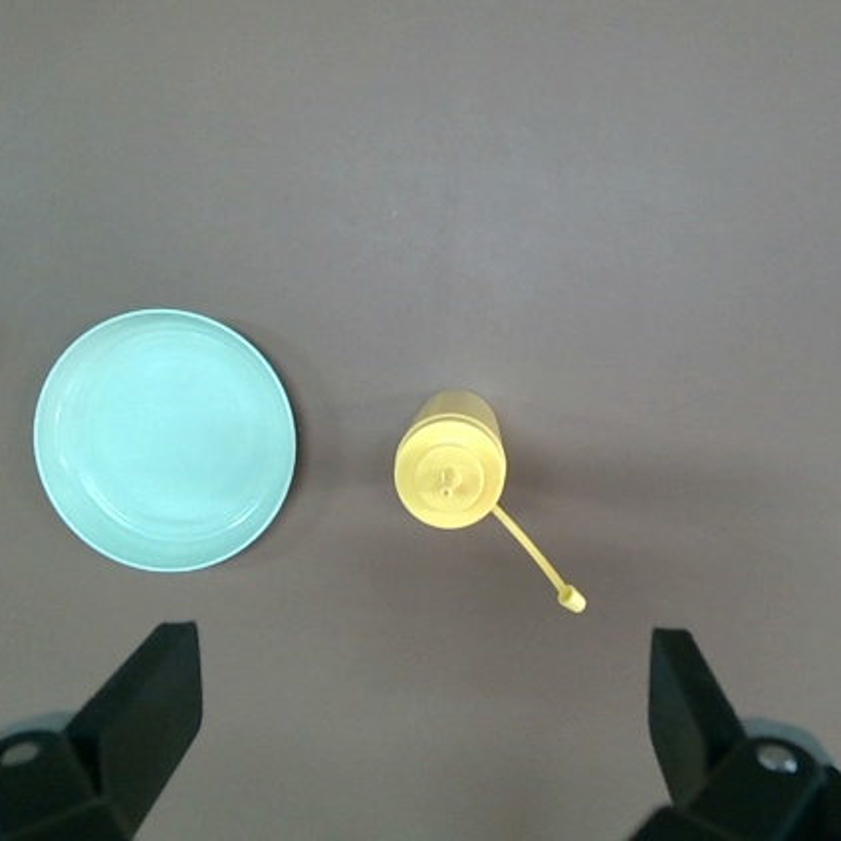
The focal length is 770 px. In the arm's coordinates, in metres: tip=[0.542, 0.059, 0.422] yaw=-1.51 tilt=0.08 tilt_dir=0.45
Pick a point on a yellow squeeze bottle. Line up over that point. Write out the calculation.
Yellow squeeze bottle: at (449, 463)
Spot straight below the gripper: (473, 457)
Error right in the picture ≈ -0.012 m
Error up in the picture ≈ -0.003 m
Picture right, in the arm's axes = (cos(yaw), sin(yaw)) = (cos(-1.51), sin(-1.51)) = (0.061, -0.998)
Picture up, in the arm's axes = (-sin(yaw), cos(yaw)) = (0.998, 0.061)
Move = error right × picture right + error up × picture up = -0.012 × (0.061, -0.998) + (-0.003) × (0.998, 0.061) = (-0.004, 0.012) m
New position = tip + move = (0.542, 0.059) + (-0.004, 0.012) = (0.538, 0.071) m
Length of the move = √((-0.004)² + 0.012²) = 0.013 m
Already lined up (within 0.02 m)? 0.013 < 0.02, so yes
